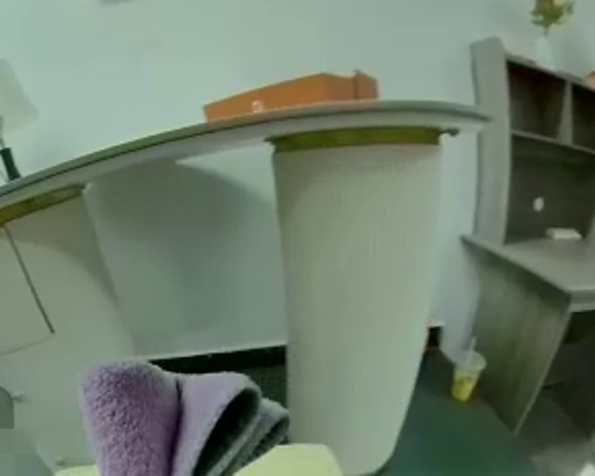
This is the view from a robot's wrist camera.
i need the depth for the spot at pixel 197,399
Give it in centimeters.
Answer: Around 8.6 centimeters
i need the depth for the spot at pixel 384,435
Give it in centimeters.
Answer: Around 62.7 centimeters
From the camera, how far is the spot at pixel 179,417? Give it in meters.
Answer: Around 0.081 meters
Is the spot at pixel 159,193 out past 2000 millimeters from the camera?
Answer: No
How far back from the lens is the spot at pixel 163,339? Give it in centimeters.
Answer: Around 96.5 centimeters
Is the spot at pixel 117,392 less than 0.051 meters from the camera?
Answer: No
